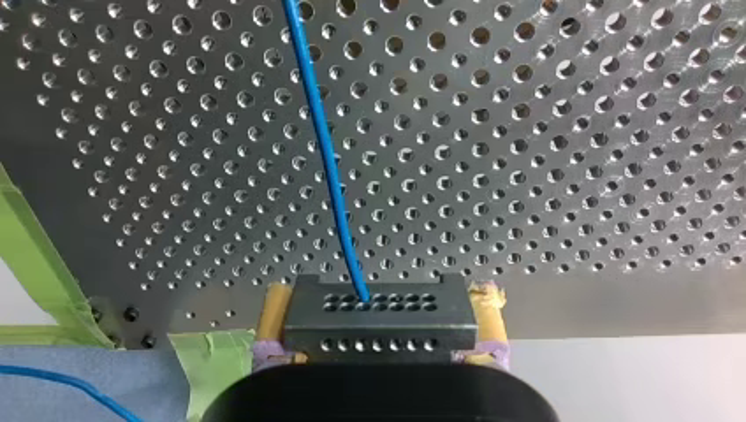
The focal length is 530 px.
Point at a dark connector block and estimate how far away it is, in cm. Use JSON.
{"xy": [379, 326], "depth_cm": 9.7}
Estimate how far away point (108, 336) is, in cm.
39.2
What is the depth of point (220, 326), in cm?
37.8
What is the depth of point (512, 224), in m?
0.314
